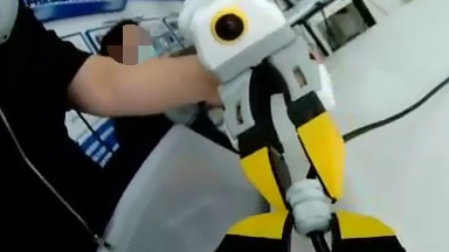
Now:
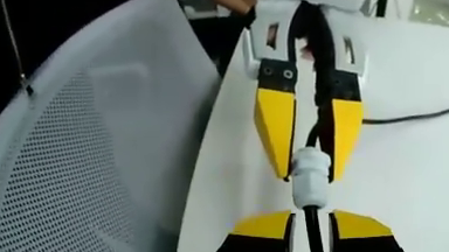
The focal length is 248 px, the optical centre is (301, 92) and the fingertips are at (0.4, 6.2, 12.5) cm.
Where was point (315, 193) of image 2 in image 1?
[308, 220]
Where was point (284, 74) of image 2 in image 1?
[258, 135]
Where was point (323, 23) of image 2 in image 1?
[274, 71]
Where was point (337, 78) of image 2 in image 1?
[296, 107]
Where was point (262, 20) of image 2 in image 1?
[229, 106]
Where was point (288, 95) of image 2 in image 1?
[262, 150]
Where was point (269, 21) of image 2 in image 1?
[234, 103]
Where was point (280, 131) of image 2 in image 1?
[267, 185]
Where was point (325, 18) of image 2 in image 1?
[273, 65]
